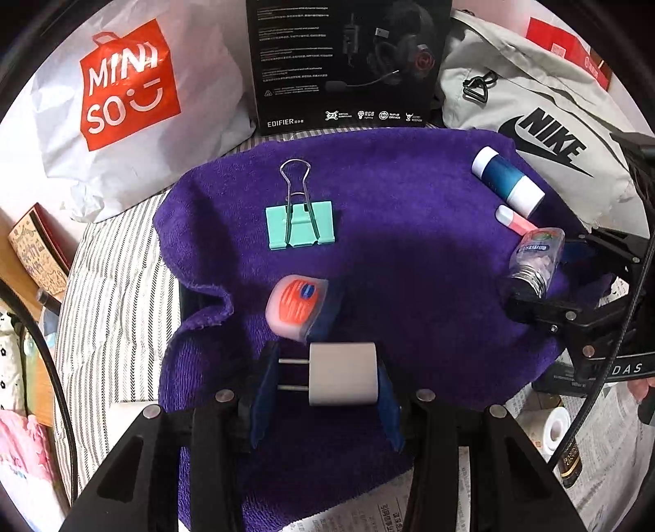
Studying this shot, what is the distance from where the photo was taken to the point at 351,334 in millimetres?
130

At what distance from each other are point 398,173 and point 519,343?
0.166m

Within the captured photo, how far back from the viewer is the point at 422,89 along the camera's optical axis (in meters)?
0.213

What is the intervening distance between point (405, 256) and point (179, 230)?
0.459 feet

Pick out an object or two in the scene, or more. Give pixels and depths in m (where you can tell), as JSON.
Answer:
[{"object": "white plug charger", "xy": [342, 373], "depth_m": 0.096}, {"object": "mint binder clip", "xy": [301, 223], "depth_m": 0.152}, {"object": "black headset box", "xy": [348, 61]}, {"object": "orange-and-blue case", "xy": [297, 311], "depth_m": 0.116}, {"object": "white Miniso bag", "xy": [131, 98]}, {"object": "grey Nike bag", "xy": [540, 123]}]

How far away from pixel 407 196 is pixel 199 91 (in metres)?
0.190

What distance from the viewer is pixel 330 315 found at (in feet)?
0.384

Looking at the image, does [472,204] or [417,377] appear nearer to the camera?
[417,377]

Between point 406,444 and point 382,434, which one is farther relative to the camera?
point 382,434

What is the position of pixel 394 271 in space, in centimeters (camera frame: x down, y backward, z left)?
(-0.8, -15.0, -4.3)

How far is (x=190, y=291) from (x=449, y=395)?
143mm

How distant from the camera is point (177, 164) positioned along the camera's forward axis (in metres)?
0.180

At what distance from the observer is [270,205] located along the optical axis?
175mm

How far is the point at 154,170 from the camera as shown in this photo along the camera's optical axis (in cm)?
16.8

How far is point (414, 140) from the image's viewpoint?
0.191 m

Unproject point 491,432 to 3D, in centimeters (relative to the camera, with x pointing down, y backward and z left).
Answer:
(4.5, -5.3, -5.1)

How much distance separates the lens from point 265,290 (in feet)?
0.471
